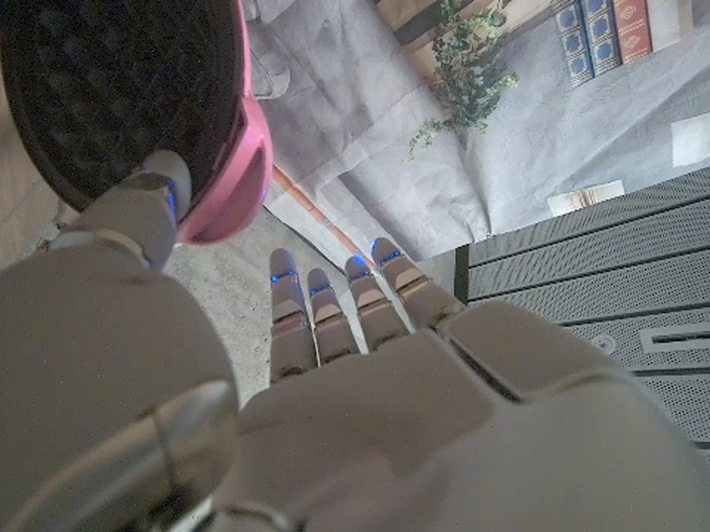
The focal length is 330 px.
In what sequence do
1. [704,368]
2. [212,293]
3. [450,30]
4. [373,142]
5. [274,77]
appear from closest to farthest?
[450,30], [274,77], [373,142], [212,293], [704,368]

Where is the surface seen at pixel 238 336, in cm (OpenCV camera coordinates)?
(-31.8, 17.6, 87.5)

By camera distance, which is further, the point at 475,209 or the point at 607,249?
the point at 607,249

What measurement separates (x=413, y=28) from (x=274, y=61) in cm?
27.6

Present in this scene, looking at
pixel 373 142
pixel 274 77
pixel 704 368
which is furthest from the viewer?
pixel 704 368

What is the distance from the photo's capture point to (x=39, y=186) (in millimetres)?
465

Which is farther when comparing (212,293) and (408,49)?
(212,293)

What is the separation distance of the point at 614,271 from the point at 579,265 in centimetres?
12.6

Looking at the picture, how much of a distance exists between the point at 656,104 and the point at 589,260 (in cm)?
100.7

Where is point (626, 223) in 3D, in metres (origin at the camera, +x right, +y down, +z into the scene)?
(1.082, -0.153, 1.420)

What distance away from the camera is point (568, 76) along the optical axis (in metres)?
0.586

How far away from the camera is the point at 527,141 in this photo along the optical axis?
2.262 feet

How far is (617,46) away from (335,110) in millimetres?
481

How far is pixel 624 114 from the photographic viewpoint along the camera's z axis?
616mm

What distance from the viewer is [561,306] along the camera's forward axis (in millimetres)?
1440

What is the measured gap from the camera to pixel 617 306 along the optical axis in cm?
130.3

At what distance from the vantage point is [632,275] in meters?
1.317

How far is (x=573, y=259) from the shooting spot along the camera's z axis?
59.29 inches

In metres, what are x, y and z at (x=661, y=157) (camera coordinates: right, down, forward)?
(0.558, -0.182, 0.655)

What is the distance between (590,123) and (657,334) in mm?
915

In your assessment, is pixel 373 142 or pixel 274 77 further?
pixel 373 142

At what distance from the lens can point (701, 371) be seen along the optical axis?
1076 mm

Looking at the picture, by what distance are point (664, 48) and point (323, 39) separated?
53.2 centimetres
